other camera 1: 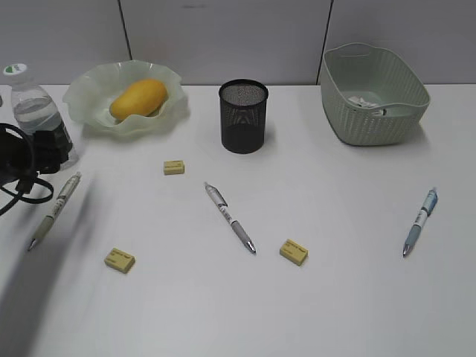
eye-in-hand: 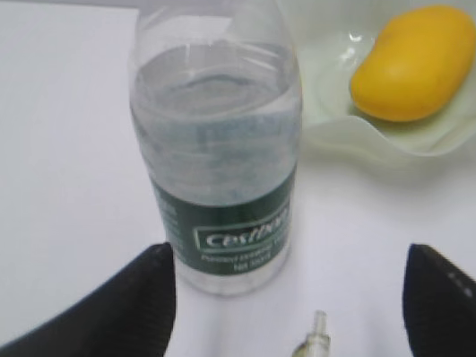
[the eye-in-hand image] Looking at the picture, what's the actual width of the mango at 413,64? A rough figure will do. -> 0.06 m
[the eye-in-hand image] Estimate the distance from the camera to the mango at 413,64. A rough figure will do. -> 0.26 m
